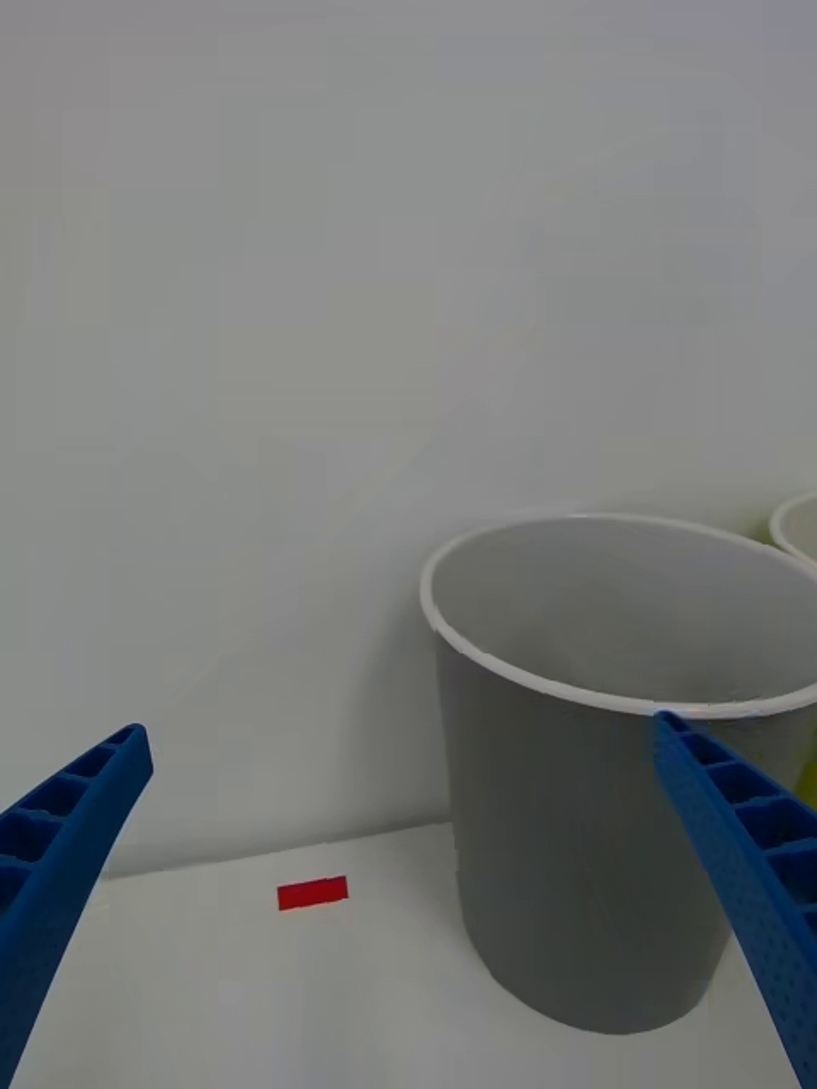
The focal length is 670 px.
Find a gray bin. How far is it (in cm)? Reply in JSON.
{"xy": [596, 836], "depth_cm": 28.9}
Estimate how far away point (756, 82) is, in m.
0.364
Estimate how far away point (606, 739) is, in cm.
25.9
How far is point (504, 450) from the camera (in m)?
0.407
